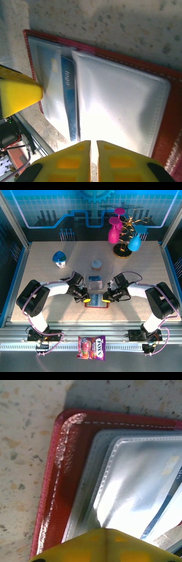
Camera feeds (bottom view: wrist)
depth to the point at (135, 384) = 0.064 m
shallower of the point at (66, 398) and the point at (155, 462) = The point at (66, 398)
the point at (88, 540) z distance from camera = 0.077 m
